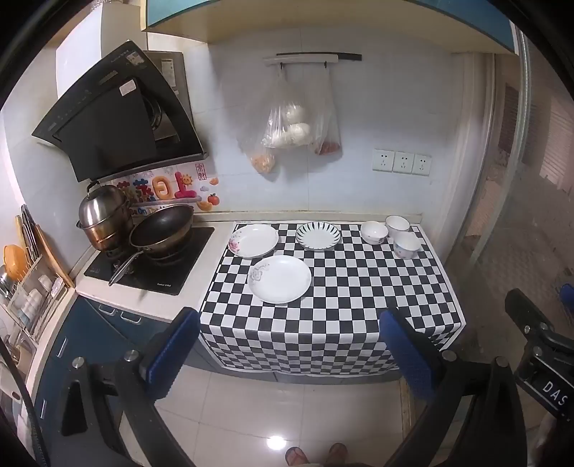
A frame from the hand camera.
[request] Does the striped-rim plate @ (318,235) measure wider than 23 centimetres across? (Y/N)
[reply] N
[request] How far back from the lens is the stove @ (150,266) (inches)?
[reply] About 31.8 inches
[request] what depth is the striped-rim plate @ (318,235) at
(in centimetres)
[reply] About 90.5 centimetres
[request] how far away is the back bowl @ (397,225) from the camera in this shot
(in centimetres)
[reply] About 83.4 centimetres
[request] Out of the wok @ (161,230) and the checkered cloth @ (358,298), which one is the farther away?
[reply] The wok
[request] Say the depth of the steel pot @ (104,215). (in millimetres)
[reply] About 728 millimetres
